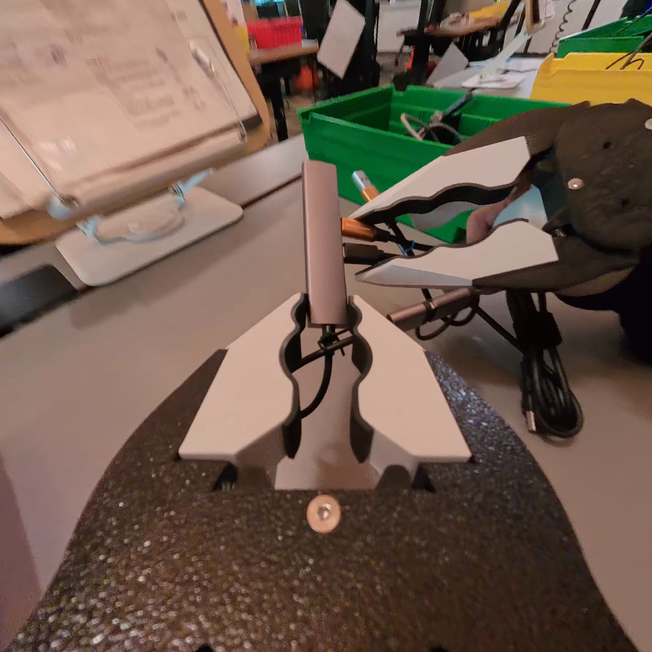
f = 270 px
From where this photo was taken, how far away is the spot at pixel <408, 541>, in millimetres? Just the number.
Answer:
47
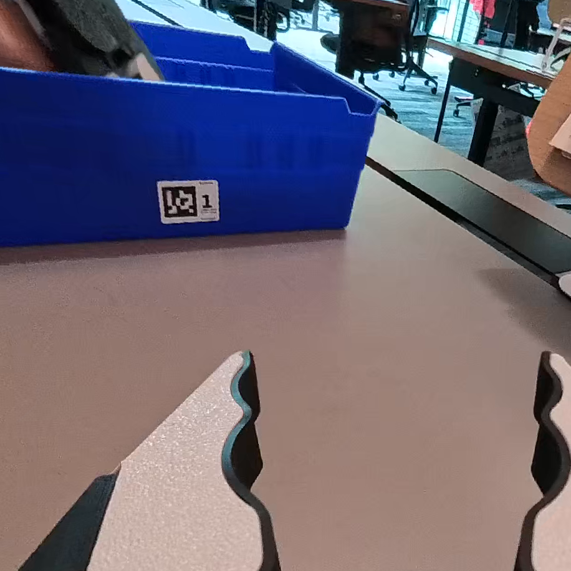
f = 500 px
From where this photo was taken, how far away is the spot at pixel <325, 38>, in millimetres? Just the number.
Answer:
3997
